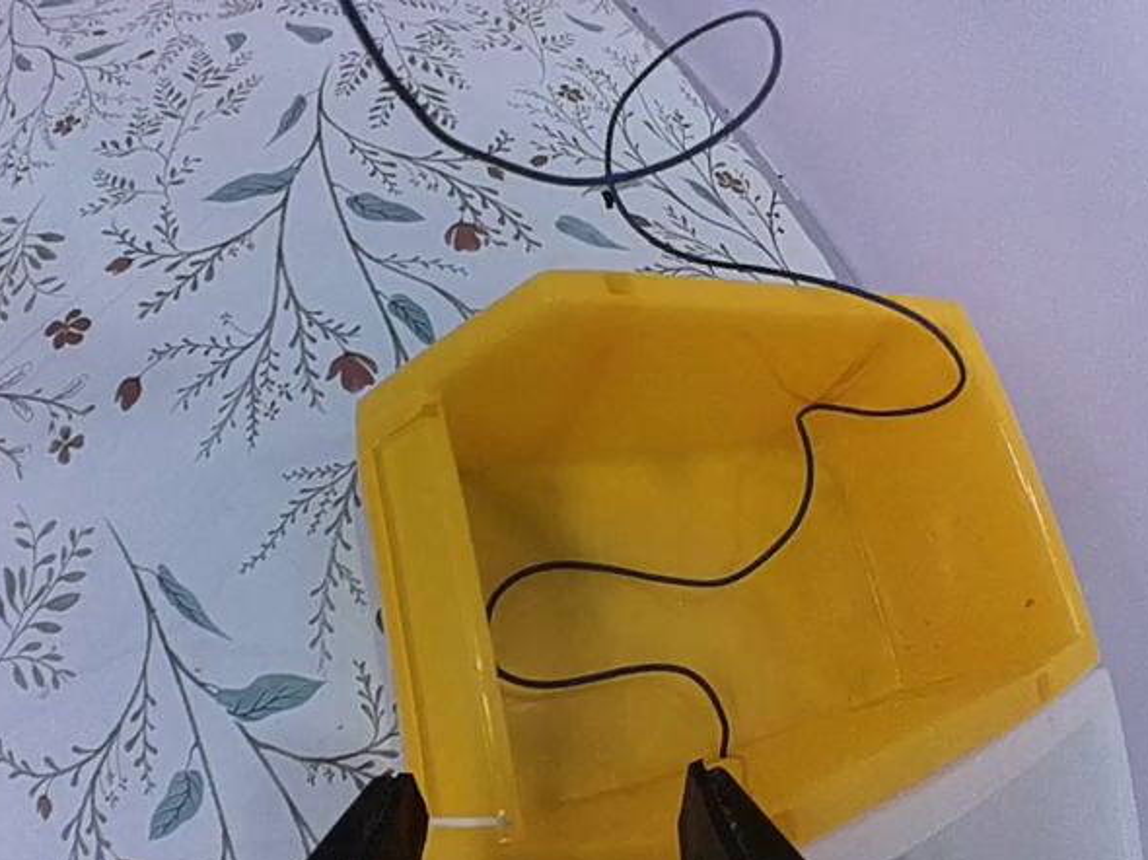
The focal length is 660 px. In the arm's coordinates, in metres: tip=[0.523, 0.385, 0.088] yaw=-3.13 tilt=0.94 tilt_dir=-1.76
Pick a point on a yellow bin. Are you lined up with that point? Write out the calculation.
Yellow bin: at (604, 419)
Where the gripper would land if lowered vertically: (507, 797)
Offset right in the picture ≈ 0.031 m
Offset up in the picture ≈ 0.098 m
Picture right, in the arm's axes = (cos(yaw), sin(yaw)) = (cos(-3.13), sin(-3.13)) = (-1.000, -0.012)
Picture up, in the arm's axes = (-sin(yaw), cos(yaw)) = (0.012, -1.000)
Move = offset right × picture right + offset up × picture up = 0.031 × (-1.000, -0.012) + 0.098 × (0.012, -1.000) = (-0.030, -0.098) m
Goal = tip + move = (0.523, 0.385) + (-0.030, -0.098) = (0.493, 0.287) m
Length of the move = √((-0.030)² + (-0.098)²) = 0.102 m
Lined up (within 0.02 m)? 0.102 ≥ 0.02, so no
